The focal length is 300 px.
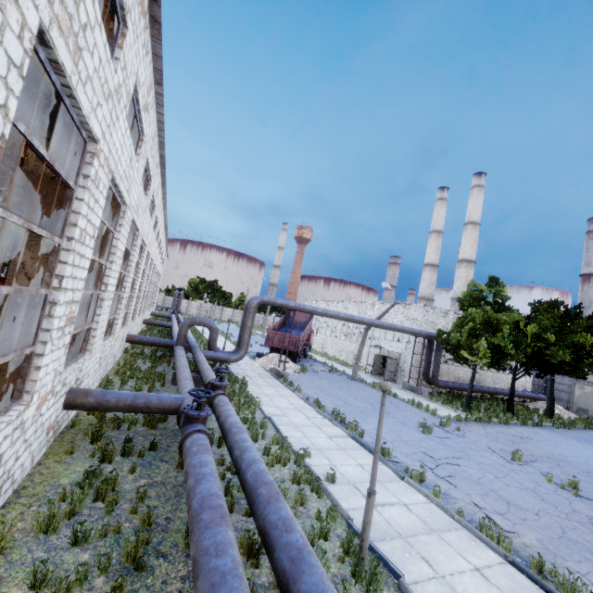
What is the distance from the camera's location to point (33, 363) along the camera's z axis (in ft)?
18.3

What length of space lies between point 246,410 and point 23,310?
8798 mm

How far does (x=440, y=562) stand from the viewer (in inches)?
235

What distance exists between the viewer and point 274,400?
591 inches

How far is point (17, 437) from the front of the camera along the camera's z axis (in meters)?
5.24

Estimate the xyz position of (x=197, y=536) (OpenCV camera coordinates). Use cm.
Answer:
(-132, 320, 396)

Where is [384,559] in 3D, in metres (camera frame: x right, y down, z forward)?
(1.65, 4.96, 5.59)

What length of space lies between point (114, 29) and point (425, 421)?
779 inches

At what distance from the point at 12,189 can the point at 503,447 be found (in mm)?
41483

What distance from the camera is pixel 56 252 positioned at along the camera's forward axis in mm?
5613

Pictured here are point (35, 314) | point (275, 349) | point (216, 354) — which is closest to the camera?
point (35, 314)

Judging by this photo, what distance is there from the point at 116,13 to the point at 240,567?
30.9ft

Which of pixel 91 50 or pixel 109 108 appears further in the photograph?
pixel 109 108

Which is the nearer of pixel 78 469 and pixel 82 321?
pixel 78 469

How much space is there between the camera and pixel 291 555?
3.84m

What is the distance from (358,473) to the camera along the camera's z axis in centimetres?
902

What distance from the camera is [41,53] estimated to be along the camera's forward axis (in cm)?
369

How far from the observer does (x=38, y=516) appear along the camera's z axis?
520cm

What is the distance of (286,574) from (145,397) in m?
6.51

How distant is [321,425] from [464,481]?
5.35 m

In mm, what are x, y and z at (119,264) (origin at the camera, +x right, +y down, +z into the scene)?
(-6637, -1202, 11148)

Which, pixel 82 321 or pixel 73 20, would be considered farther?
pixel 82 321

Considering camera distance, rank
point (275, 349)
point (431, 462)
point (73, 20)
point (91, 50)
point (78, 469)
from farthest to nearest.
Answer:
point (275, 349) → point (431, 462) → point (78, 469) → point (91, 50) → point (73, 20)
